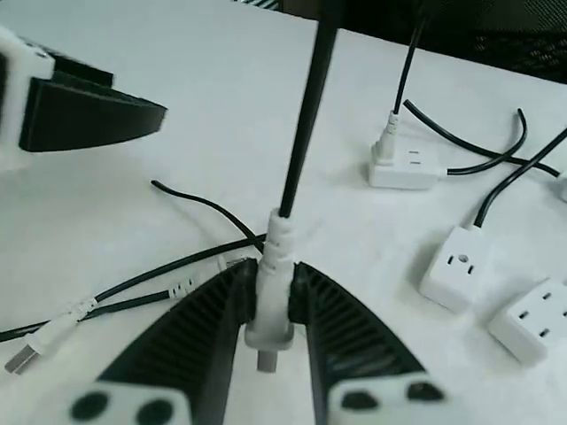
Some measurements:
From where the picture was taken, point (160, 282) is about 26 cm away.
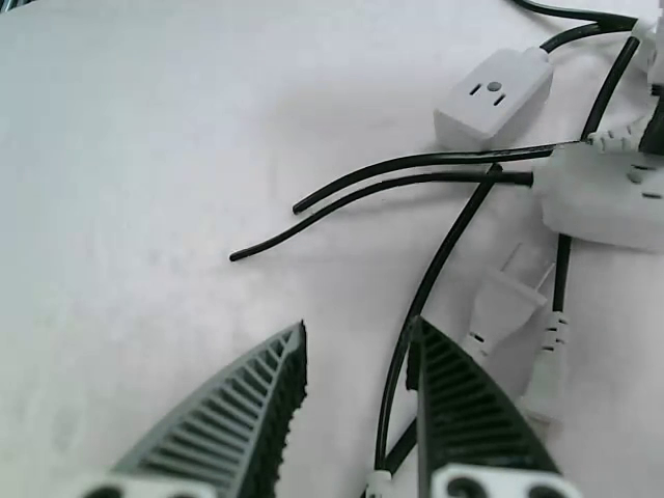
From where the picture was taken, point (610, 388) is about 17 cm away.
